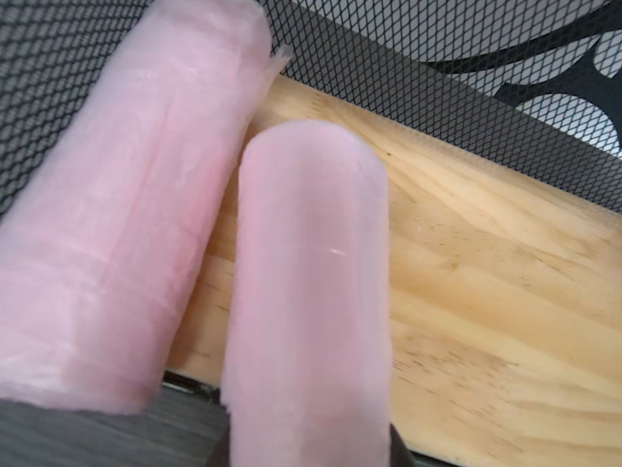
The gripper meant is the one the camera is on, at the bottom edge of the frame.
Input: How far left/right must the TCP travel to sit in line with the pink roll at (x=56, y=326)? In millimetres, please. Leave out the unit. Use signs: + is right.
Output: -51
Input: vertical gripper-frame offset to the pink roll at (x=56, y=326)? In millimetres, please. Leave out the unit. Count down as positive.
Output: -43
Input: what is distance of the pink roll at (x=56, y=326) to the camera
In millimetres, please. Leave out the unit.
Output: 70
